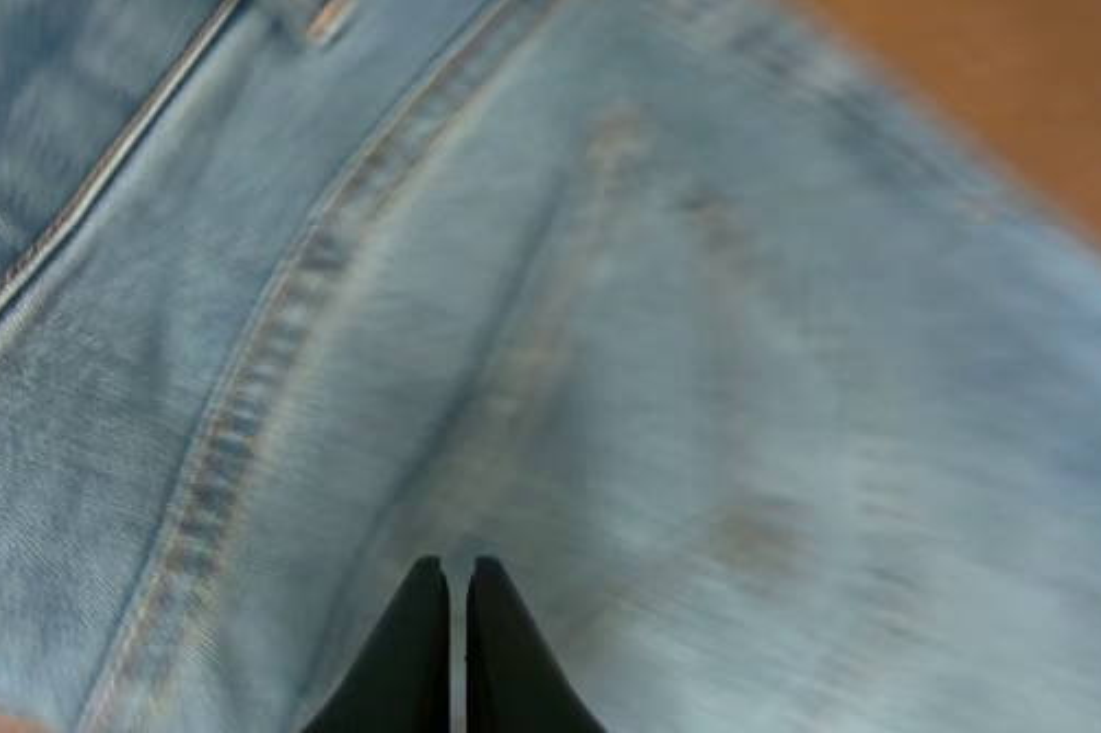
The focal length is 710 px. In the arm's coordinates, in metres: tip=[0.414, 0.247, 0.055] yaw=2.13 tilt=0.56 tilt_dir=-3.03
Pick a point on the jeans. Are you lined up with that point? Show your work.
Jeans: pixel (535, 276)
Going straight down, the gripper lands at: (383, 502)
Offset right in the picture ~ 0.036 m
Offset up in the picture ~ 0.053 m
Picture right, in the arm's axes = (cos(yaw), sin(yaw)) = (cos(2.13), sin(2.13)) = (-0.531, 0.848)
Picture up, in the arm's axes = (-sin(yaw), cos(yaw)) = (-0.848, -0.531)
Move = offset right * picture right + offset up * picture up = 0.036 * (-0.531, 0.848) + 0.053 * (-0.848, -0.531) = (-0.064, 0.002) m
Goal = tip + move = (0.414, 0.247) + (-0.064, 0.002) = (0.350, 0.249) m
Length of the move = sqrt((-0.064)**2 + 0.002**2) = 0.064 m
Lined up (within 0.02 m)? 0.064 >= 0.02, so no
